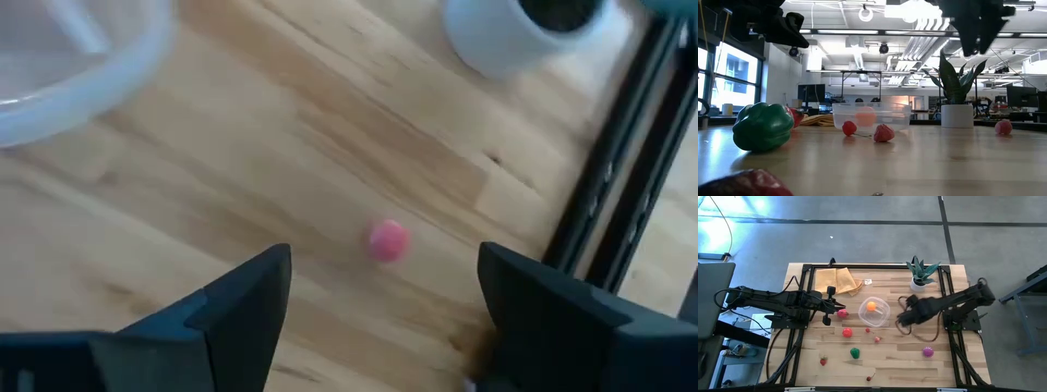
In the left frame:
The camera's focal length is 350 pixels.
The estimated width of the small pink toy fruit at <388, 239> is 1.4 inches.
The small pink toy fruit at <388, 239> sits 11.2 inches from the camera.
